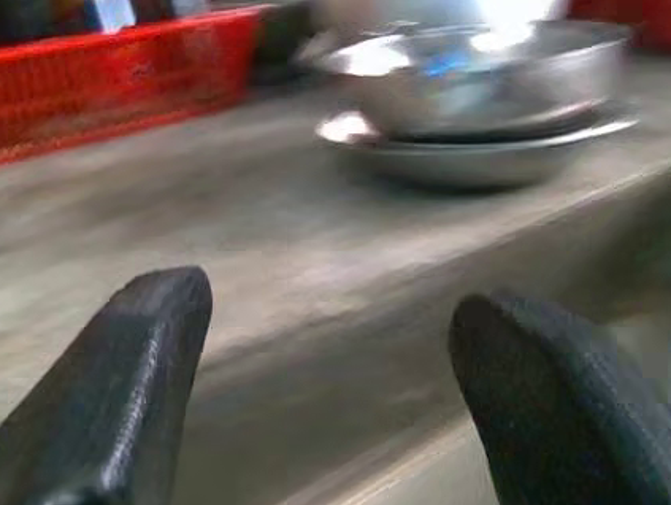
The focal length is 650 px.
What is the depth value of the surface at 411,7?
50.3 cm, roughly.
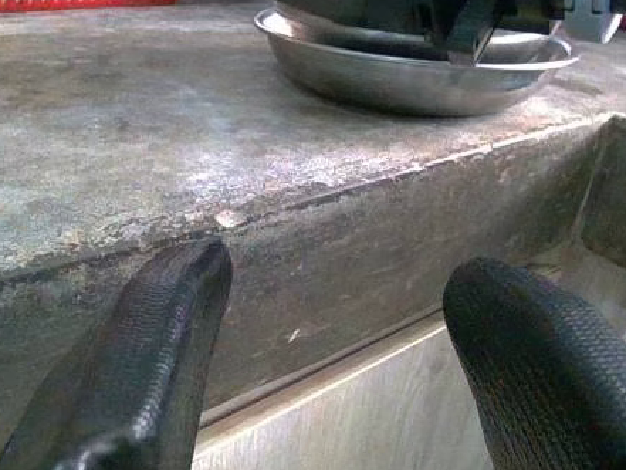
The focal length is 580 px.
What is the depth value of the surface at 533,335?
7.6 cm, roughly.
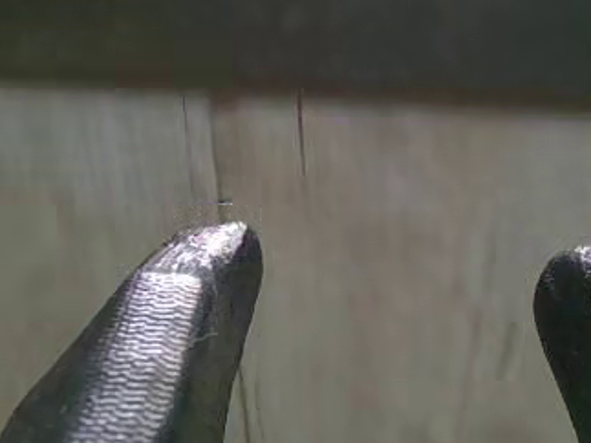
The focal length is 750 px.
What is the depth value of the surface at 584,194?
38.8 cm, roughly.
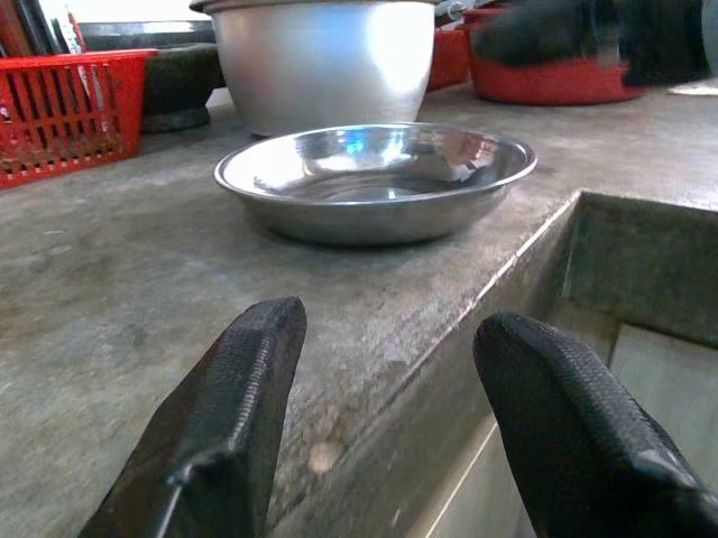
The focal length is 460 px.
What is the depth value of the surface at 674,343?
27.7 cm, roughly.
